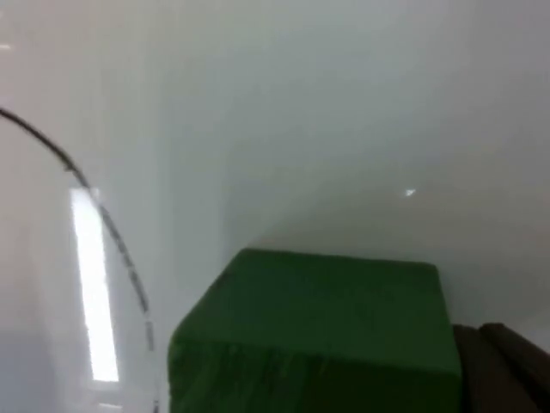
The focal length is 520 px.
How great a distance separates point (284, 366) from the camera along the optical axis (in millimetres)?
91

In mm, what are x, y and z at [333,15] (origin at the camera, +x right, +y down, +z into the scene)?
(14, -48, 124)

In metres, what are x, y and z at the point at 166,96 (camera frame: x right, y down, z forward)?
(-0.028, -0.033, 0.139)

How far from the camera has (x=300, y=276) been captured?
4.89 inches

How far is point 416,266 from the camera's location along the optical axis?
0.131m

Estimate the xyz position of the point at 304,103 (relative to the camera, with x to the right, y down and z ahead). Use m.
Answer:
(0.008, -0.029, 0.130)

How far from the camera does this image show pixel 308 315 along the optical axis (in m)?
0.104

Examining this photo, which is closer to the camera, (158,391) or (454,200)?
(454,200)

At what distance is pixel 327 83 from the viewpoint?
0.420ft

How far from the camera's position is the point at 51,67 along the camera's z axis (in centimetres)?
14.5

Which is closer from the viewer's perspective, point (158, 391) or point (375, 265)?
point (375, 265)

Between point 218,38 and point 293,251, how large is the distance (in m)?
0.058

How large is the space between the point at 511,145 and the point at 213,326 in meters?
0.079

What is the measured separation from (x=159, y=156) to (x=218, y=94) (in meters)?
0.024

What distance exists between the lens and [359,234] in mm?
135

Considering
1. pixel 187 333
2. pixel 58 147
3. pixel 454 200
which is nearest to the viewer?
pixel 187 333

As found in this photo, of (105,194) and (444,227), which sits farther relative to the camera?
(105,194)

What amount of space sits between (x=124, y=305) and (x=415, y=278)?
8.6 cm

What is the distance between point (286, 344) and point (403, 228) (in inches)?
2.10

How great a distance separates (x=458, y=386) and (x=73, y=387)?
0.129m

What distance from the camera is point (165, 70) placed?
137 mm

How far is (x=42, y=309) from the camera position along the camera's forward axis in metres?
0.165

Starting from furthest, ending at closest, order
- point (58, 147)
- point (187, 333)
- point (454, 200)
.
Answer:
point (58, 147) > point (454, 200) > point (187, 333)
